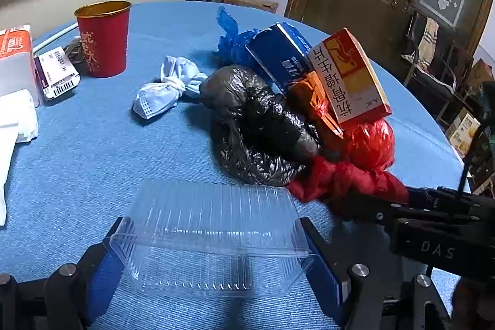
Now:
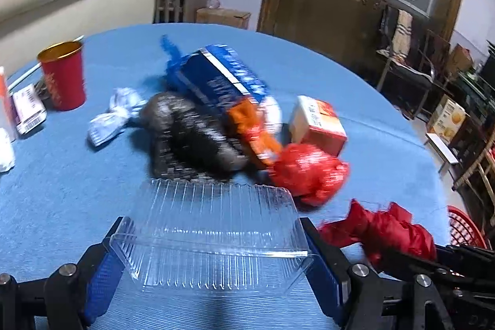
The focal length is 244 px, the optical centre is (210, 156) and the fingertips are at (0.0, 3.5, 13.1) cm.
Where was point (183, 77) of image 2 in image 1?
[251, 52]
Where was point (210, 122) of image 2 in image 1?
[285, 105]
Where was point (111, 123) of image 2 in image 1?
[166, 94]
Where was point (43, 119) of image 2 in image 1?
[76, 84]
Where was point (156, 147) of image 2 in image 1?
[229, 125]
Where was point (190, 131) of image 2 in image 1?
[266, 112]
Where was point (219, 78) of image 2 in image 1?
[295, 59]
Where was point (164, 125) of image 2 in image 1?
[236, 101]
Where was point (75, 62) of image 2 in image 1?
[120, 22]
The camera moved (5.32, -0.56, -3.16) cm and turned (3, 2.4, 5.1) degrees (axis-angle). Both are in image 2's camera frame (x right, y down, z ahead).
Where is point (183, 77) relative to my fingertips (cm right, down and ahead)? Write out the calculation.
In image 1: (251, 52)
Lens distortion: too large to triangulate
Estimated depth ≈ 26.3 cm
Right of the camera ≈ -3.1 cm
Down from the camera ≈ -8.9 cm
From the fingertips = (right, down, depth) − fingertips = (-3.1, -8.9, 26.3) − (0.0, 3.5, 13.1) = (-3.1, -12.4, 13.2) cm
If I closed now, would that point be between the fingertips? no
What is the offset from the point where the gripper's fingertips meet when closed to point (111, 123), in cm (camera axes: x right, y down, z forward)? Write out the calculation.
In image 1: (166, 94)
Lens distortion: too large to triangulate
Estimated depth ≈ 24.4 cm
Right of the camera ≈ -10.6 cm
Down from the camera ≈ -3.5 cm
From the fingertips = (right, down, depth) − fingertips = (-10.6, -3.5, 24.4) − (0.0, 3.5, 13.1) = (-10.6, -7.0, 11.3) cm
If I closed now, would that point be between the fingertips? no
